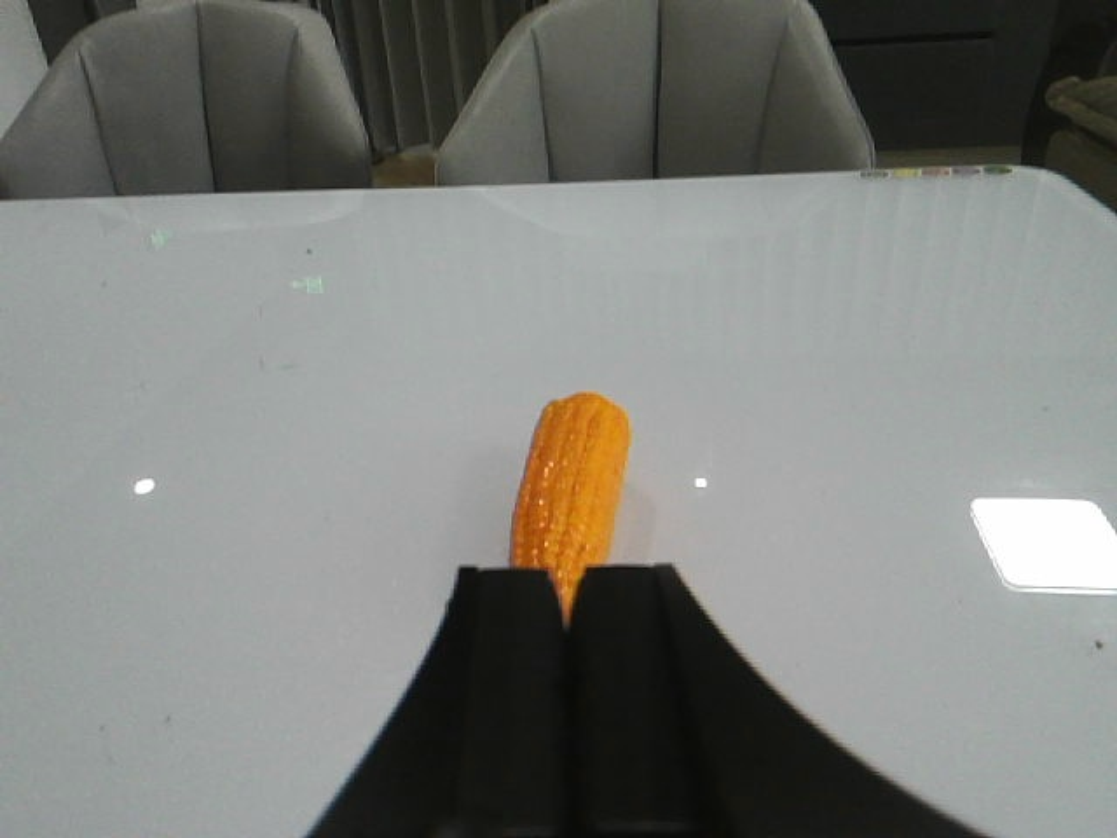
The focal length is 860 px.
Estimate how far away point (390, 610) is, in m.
0.361
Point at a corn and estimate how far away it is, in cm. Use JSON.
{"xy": [571, 480], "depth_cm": 36.2}
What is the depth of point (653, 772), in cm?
7.7
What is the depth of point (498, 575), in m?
0.110
